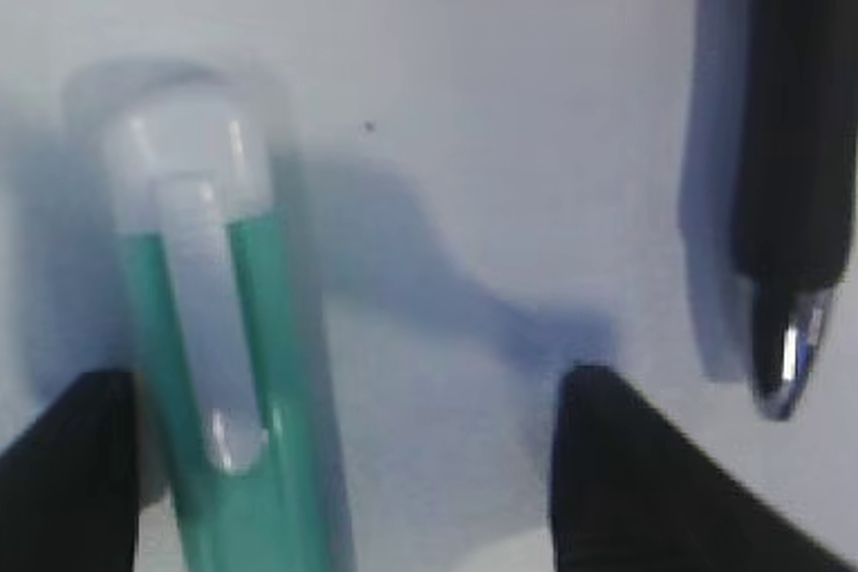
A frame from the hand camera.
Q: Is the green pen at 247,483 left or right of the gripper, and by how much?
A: 0.01 m left
